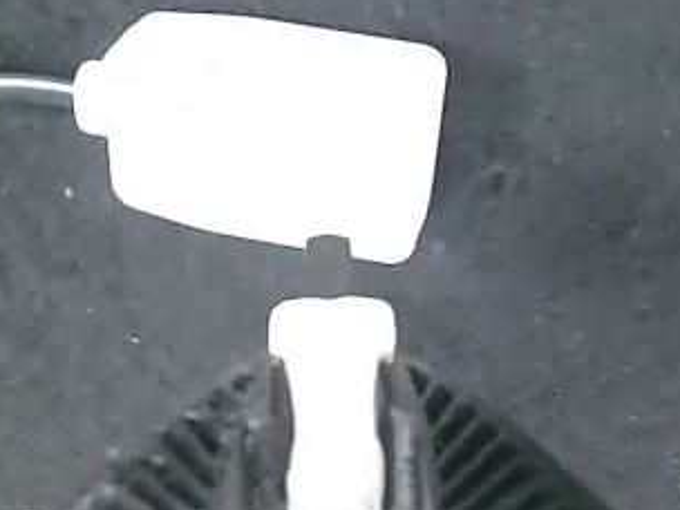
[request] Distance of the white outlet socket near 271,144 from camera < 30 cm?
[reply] Yes.
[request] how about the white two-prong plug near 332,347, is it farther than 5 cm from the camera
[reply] Yes.
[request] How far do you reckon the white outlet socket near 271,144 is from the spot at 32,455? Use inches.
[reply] Somewhere around 4.2 in.
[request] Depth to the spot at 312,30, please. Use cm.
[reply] Estimated at 15.9 cm.
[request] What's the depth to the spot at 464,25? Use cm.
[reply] Roughly 15.7 cm from the viewpoint.
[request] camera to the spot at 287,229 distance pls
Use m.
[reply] It's 0.160 m away.
